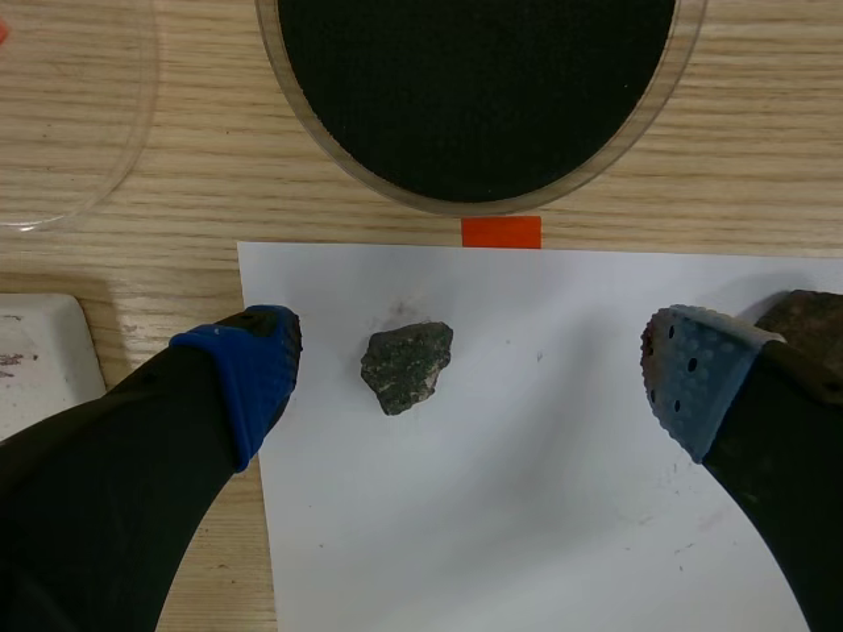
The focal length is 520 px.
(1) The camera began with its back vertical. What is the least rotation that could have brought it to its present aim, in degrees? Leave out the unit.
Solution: 69
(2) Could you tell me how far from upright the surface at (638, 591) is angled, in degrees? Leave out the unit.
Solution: 89
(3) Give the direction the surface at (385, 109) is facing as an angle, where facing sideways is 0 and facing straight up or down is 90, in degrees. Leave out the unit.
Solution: 88
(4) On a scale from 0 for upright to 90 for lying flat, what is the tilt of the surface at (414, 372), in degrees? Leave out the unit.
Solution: 73
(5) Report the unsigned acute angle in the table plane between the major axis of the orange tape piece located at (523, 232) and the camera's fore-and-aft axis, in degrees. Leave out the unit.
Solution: 86
